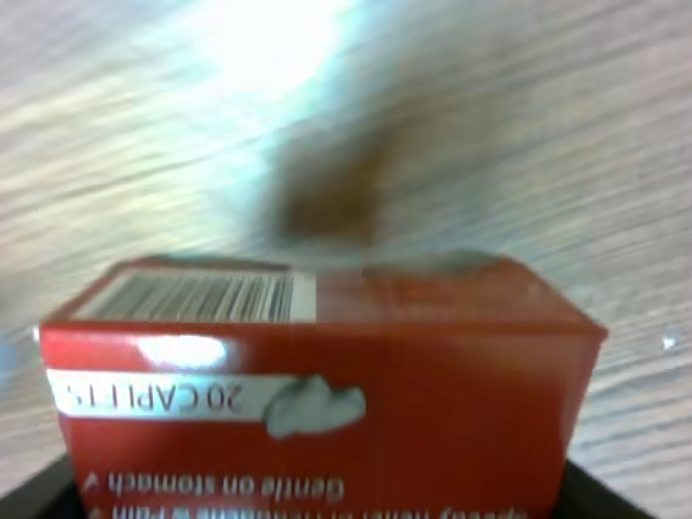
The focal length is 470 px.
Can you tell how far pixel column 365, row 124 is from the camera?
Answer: It's roughly 14.0 cm from the lens.
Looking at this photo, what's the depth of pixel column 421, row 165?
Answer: Roughly 14.4 cm from the viewpoint.
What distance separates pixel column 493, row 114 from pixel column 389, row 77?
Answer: I get 3.2 cm.
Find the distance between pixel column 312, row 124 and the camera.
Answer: That's 14.0 cm.
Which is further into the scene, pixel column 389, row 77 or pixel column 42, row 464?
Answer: The farther one is pixel column 42, row 464.
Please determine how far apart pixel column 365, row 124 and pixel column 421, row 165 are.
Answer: Close to 2.1 cm.
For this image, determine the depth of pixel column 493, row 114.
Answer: I'd estimate 13.8 cm.
